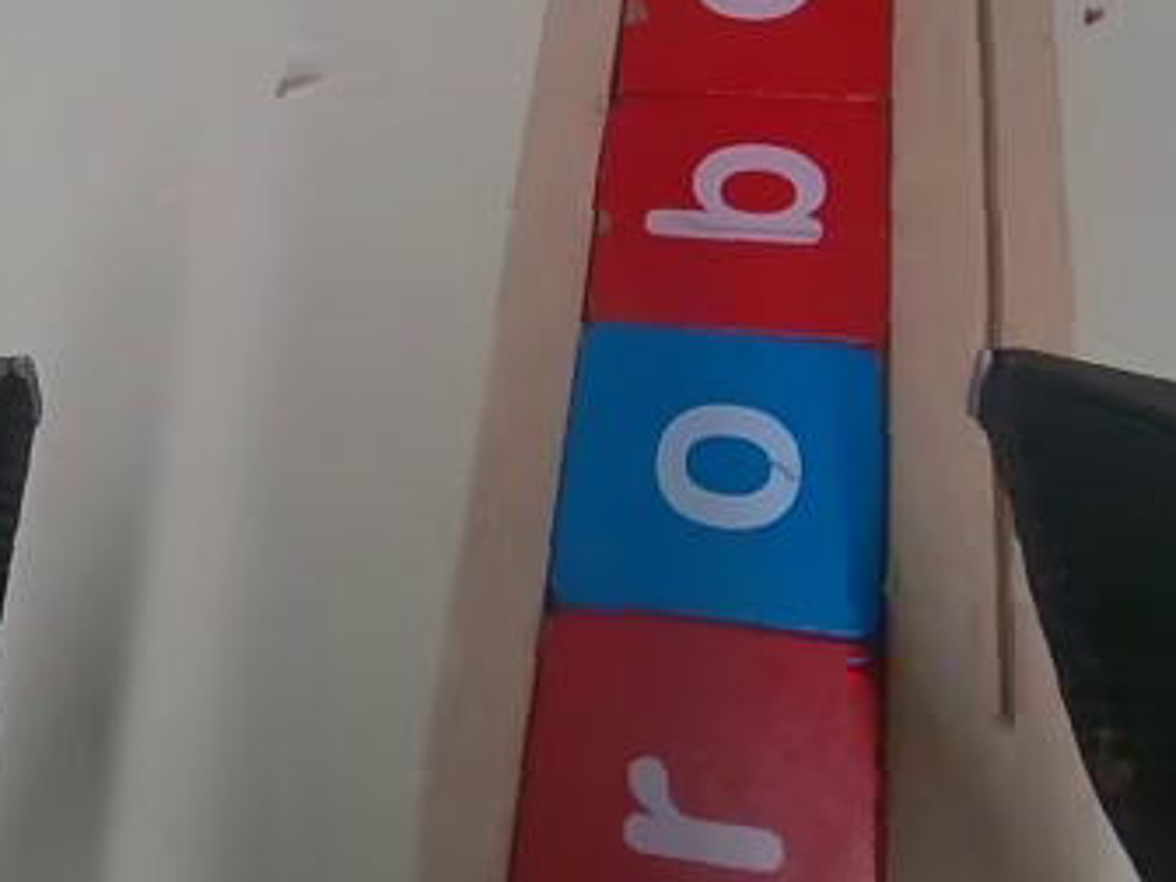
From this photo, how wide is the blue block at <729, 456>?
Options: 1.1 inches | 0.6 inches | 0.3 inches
1.1 inches
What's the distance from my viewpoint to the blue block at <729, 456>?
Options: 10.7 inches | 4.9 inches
4.9 inches
